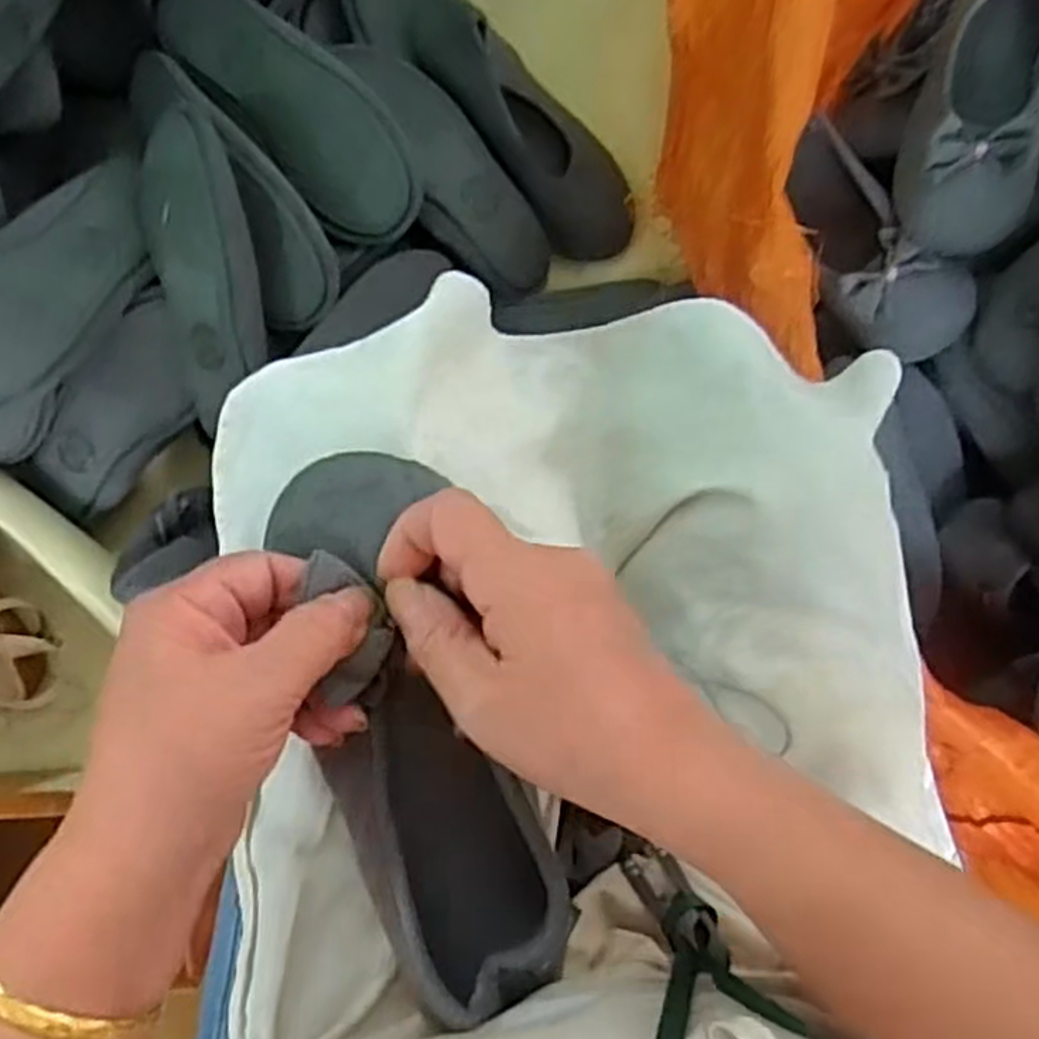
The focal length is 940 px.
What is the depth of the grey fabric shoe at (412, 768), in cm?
35.8
